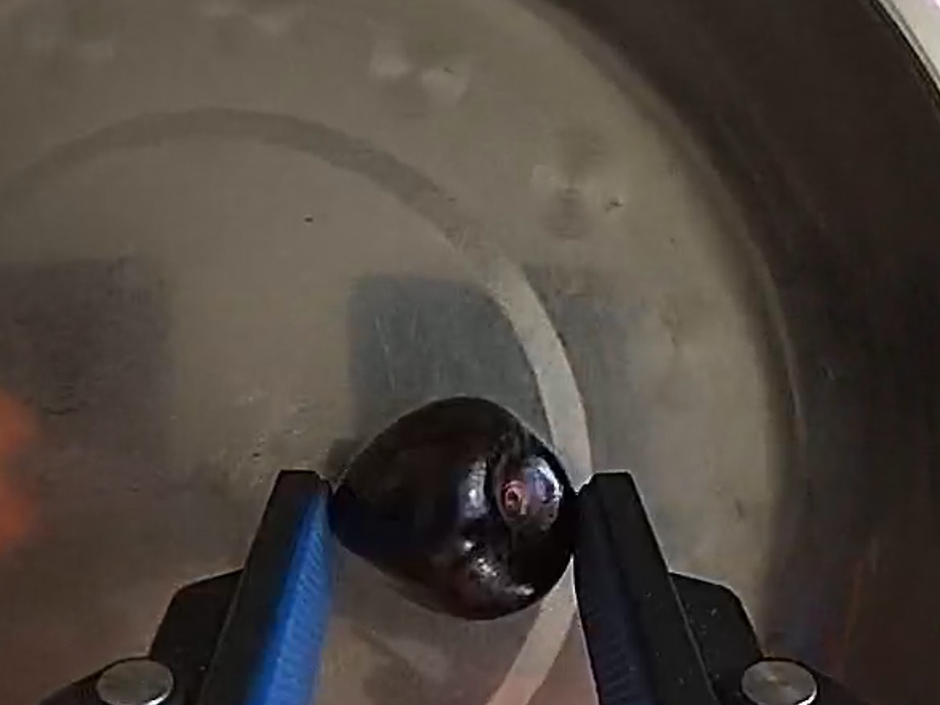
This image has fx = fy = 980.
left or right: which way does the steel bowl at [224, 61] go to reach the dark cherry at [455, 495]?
Right
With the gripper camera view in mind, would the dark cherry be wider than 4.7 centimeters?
No
